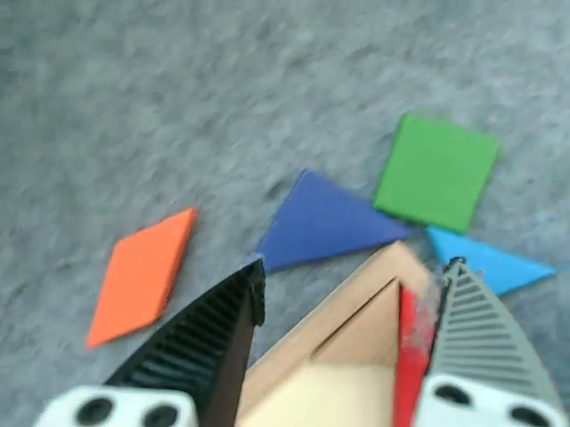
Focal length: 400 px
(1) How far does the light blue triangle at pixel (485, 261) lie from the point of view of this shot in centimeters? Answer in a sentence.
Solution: I'd estimate 14.8cm.
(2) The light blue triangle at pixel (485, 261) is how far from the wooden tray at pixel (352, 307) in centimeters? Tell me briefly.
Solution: roughly 5.1cm
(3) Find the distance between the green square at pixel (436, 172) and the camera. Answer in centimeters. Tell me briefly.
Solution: Close to 14.1cm.
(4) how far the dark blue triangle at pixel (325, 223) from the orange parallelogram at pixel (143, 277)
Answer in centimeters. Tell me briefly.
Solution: Estimated: 7.4cm.
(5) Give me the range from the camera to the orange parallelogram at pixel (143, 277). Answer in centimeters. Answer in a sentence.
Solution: The orange parallelogram at pixel (143, 277) sits about 15.9cm away.
